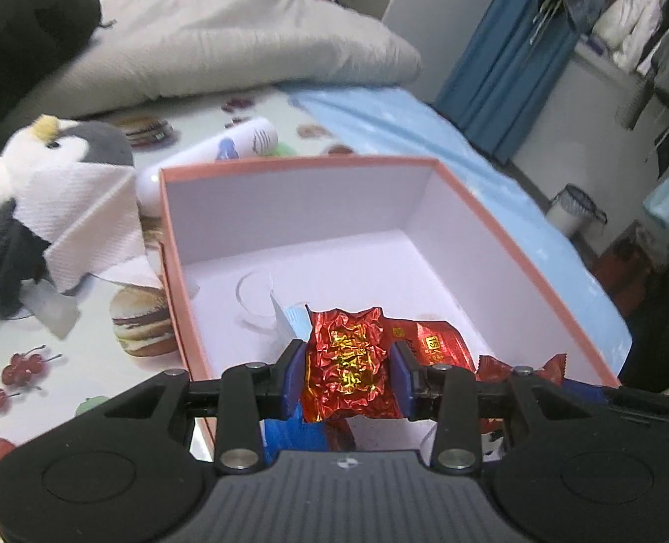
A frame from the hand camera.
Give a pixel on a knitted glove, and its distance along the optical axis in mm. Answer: I can't spot any knitted glove.
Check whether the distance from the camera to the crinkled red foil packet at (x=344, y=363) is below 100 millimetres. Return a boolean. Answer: false
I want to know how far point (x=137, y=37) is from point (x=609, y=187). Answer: approx. 2191 millimetres
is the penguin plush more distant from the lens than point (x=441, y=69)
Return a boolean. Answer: false
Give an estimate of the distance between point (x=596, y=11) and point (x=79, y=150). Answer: approx. 1449 millimetres
